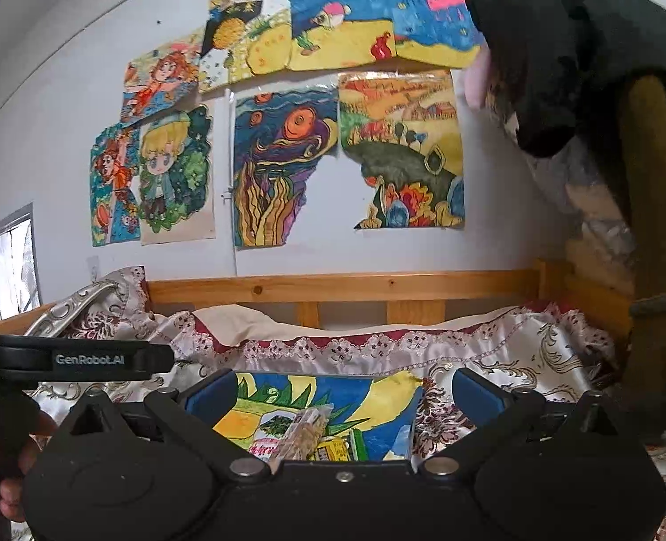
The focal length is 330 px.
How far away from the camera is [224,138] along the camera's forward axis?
74.7 cm

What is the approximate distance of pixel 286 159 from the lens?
0.73 metres

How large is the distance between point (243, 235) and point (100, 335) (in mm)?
404

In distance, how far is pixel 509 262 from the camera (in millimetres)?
658

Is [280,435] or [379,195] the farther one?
[379,195]

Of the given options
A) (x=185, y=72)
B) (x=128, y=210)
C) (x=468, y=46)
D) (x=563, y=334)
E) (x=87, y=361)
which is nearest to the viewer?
(x=87, y=361)

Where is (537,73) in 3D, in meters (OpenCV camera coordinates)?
(0.218, -0.219, 0.263)

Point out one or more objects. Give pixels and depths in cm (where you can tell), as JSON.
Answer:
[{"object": "bar", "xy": [304, 433], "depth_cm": 38.2}, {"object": "tray", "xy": [377, 411], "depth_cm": 47.0}, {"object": "window", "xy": [13, 269]}]

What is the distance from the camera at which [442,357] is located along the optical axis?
0.53 meters

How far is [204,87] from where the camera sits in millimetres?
722

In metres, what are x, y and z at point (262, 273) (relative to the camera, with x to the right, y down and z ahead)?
(-0.168, 0.006, 0.775)

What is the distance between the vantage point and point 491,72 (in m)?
0.41

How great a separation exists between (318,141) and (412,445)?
62.7 centimetres

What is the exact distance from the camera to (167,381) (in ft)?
1.80

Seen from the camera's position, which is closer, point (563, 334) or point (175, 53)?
point (563, 334)

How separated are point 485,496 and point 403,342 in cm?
54.4

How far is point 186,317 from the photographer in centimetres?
62.6

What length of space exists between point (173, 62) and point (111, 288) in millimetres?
652
